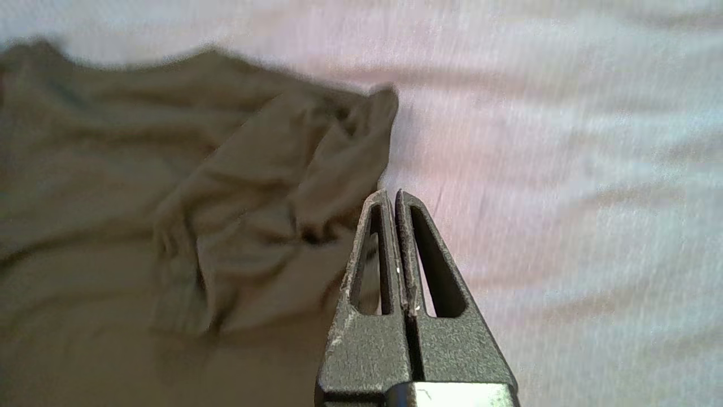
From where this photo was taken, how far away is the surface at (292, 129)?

Measured from the camera, the surface at (292, 129) is 24.1 cm away.

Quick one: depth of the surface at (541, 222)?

The photo places the surface at (541, 222) at a depth of 22.3 cm.

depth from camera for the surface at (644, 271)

The distance between the camera and the surface at (644, 271) comes out to 20.7 cm.

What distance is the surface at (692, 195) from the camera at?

The surface at (692, 195) sits 21.0 cm from the camera.

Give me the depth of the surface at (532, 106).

In camera coordinates, the surface at (532, 106) has a depth of 23.3 cm.

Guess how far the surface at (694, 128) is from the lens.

The z-distance from the camera to the surface at (694, 128) is 21.5 cm.

